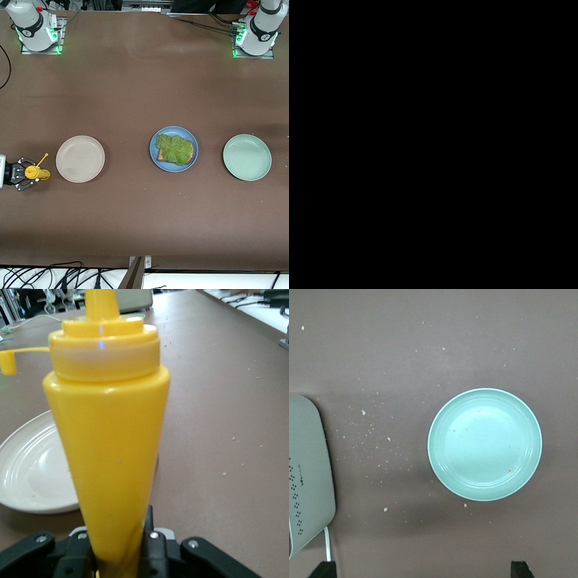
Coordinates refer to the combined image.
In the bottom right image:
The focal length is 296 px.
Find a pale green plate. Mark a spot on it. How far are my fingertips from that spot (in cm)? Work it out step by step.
Where the fingertips would meet: at (425, 567), depth ≈ 16.4 cm
Pale green plate: at (485, 443), depth ≈ 53.2 cm
Forward = object depth - fingertip depth = 53.2 - 16.4 = 36.8 cm
Right of the fingertips ≈ 8.6 cm
Down from the fingertips ≈ -8.4 cm
Total distance = sqrt(forward^2 + right^2 + down^2) = sqrt(36.8^2 + 8.6^2 + (-8.4)^2) = 38.7 cm
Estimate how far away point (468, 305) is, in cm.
50.0
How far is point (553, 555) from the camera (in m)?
0.570
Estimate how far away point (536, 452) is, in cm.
51.9
